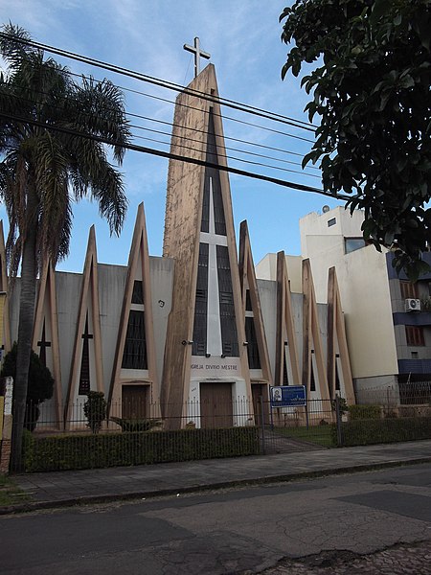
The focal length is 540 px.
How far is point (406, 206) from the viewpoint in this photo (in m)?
4.07

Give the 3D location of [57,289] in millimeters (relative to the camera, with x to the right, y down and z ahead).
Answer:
(-7477, 114, 25531)

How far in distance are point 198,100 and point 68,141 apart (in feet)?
50.7

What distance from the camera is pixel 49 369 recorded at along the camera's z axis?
78.4 feet

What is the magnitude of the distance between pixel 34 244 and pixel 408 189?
12.7 metres

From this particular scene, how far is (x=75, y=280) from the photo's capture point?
2614 cm

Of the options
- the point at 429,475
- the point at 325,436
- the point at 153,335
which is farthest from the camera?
the point at 153,335

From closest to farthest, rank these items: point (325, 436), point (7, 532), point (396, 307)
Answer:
point (7, 532)
point (325, 436)
point (396, 307)

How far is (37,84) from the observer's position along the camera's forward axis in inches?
587

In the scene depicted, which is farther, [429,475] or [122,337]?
[122,337]

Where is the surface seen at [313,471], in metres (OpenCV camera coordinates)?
(2.52, 4.71, 13.82)

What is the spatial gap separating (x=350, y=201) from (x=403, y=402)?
2521 cm

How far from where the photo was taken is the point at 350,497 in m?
9.52

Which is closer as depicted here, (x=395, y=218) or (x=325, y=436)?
(x=395, y=218)

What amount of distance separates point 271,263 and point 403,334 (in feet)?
55.0

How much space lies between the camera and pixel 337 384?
34125 mm

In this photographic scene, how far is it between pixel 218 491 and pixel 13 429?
19.2 feet

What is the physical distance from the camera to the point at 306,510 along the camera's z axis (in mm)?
8445

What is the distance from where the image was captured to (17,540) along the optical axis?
7.18 m

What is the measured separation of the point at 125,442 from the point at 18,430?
309cm

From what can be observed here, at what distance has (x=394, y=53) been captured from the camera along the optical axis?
4184 millimetres

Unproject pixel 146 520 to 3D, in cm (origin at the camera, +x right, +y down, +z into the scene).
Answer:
(-105, 352, 812)

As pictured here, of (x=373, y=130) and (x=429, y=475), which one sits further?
(x=429, y=475)
